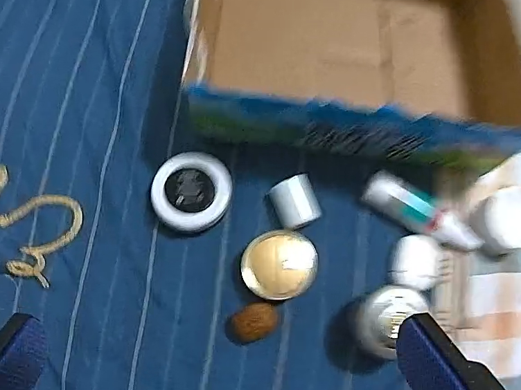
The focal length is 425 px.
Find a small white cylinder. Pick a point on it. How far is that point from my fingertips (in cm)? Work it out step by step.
Where the fingertips would meet: at (219, 300), depth ≈ 13.1 cm
Small white cylinder: at (294, 200), depth ≈ 37.3 cm
Forward = object depth - fingertip depth = 37.3 - 13.1 = 24.2 cm
Right of the fingertips ≈ 6.6 cm
Down from the fingertips ≈ -2.5 cm
Straight-line distance = √(forward² + right² + down²) = √(24.2² + 6.6² + (-2.5)²) = 25.2 cm
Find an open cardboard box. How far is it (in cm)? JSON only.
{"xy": [357, 47], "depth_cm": 44.5}
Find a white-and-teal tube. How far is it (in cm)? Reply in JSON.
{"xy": [415, 209], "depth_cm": 36.8}
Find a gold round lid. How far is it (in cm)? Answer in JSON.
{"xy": [278, 265], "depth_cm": 35.5}
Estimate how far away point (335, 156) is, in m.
0.408
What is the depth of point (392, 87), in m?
0.428
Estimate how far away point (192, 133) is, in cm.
41.9
